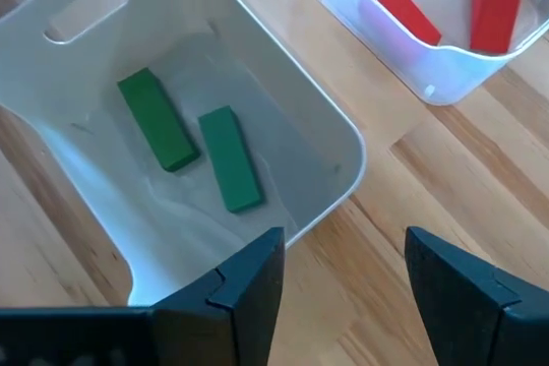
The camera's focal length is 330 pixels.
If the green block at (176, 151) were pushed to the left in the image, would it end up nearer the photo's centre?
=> No
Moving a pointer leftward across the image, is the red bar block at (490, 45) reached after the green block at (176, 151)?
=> No
